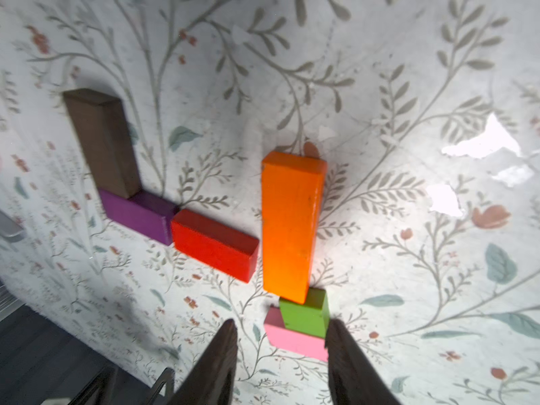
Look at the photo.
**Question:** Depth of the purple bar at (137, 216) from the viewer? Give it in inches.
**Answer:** The purple bar at (137, 216) sits 6.6 in from the camera.

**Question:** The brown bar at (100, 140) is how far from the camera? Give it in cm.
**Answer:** The estimated depth of the brown bar at (100, 140) from the camera is 13.9 cm.

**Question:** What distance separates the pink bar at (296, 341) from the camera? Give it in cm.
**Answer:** The range from the camera to the pink bar at (296, 341) is 17.7 cm.

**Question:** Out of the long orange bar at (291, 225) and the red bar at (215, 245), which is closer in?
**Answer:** Between the long orange bar at (291, 225) and the red bar at (215, 245), the one closer to the camera is the long orange bar.

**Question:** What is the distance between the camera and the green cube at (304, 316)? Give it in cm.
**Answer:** Seen from the camera, the green cube at (304, 316) lies at a depth of 15.6 cm.

